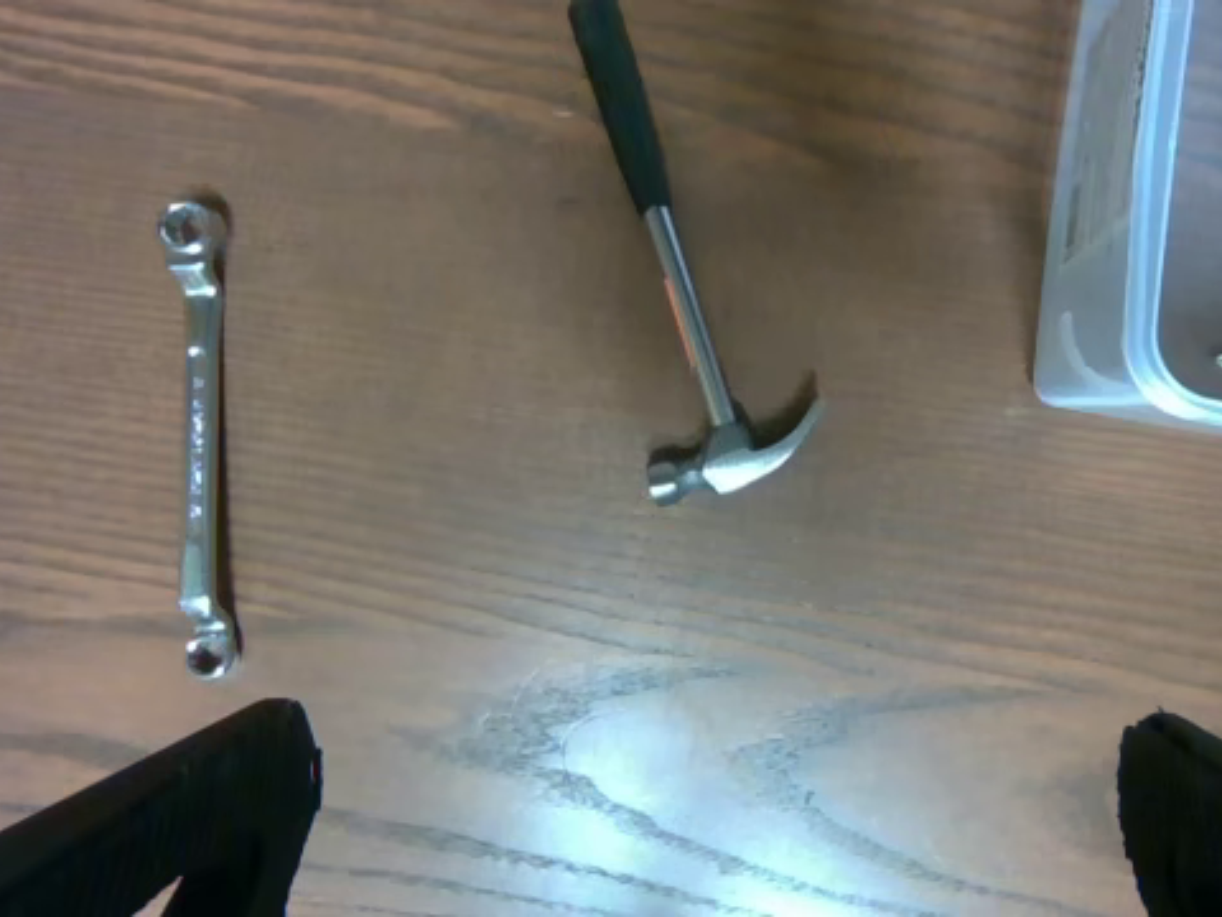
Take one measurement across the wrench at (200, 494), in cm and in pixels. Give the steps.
Actual size: about 16.8 cm
Edge pixels: (191, 202), (206, 678)
Size in the image = sqrt((206 - 191)^2 + (678 - 202)^2) = 476 px
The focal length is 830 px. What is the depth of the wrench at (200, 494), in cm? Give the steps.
Depth = focal length * actual size / size in the image = 830 * 16.8 / 476 = 29.3 cm
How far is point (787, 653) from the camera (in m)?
0.294
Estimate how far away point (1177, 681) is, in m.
0.296
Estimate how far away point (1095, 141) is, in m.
0.252
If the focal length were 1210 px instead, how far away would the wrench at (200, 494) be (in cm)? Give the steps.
Depth = focal length * actual size / size in the image = 1210 * 16.8 / 476 = 42.7 cm
